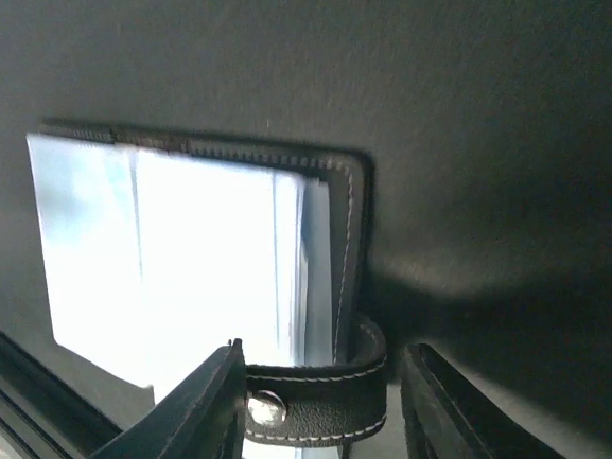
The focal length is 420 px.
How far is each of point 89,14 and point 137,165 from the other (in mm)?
61

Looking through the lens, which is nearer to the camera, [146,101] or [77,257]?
[146,101]

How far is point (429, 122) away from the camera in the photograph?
0.296ft

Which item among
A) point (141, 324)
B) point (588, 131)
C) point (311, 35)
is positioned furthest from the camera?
point (141, 324)

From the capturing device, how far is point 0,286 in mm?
251

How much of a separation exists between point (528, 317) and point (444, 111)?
0.048 m

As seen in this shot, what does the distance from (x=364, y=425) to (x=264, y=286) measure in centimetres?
4.4

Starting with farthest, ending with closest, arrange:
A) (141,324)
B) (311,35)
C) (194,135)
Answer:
(141,324) → (194,135) → (311,35)

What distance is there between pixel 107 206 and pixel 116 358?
0.214 ft

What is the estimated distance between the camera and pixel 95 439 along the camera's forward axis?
0.226 m

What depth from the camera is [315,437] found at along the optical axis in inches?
3.60

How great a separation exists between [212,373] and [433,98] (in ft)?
0.234

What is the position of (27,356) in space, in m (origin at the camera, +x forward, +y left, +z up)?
(0.256, 0.171, -0.078)

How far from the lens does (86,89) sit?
0.516ft

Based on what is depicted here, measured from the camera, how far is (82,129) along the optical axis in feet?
0.539

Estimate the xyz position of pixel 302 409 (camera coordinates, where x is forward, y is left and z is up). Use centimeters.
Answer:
(9.0, 0.1, -3.9)

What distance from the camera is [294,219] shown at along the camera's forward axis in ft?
0.348

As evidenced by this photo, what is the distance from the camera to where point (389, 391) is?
0.112 meters

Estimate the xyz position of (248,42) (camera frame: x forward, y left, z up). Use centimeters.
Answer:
(11.2, 1.6, 5.1)

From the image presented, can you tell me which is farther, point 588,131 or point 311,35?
point 311,35

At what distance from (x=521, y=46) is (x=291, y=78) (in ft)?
0.177

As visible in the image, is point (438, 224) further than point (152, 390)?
No

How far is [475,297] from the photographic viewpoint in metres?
0.094
